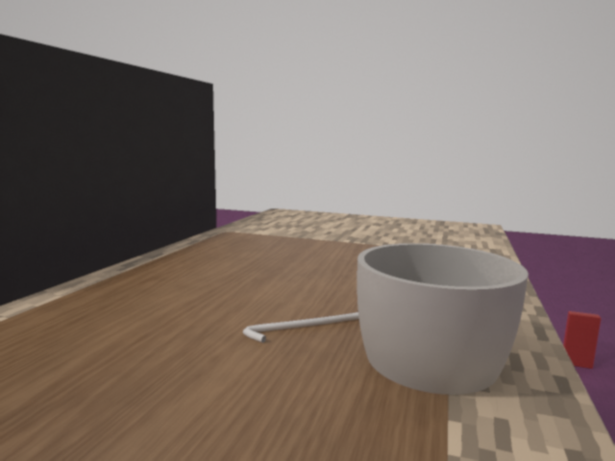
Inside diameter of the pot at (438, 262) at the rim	0.115 m
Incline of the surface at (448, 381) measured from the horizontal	75°
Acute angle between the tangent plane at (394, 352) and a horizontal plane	80°
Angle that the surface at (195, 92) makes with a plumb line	0°
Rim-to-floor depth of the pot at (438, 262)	0.076 m
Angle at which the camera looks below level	12°
